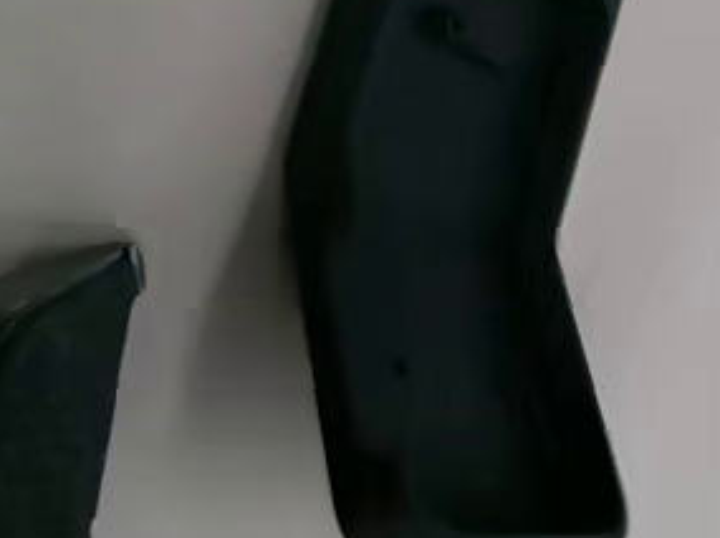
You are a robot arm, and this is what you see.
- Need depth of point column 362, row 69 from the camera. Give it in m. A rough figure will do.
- roughly 0.11m
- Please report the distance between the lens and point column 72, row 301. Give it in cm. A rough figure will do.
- roughly 8cm
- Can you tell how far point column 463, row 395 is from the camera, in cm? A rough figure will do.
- roughly 13cm
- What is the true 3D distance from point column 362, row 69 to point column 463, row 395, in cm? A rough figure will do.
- roughly 4cm
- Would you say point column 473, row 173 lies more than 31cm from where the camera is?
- no
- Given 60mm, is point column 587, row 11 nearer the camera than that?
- no
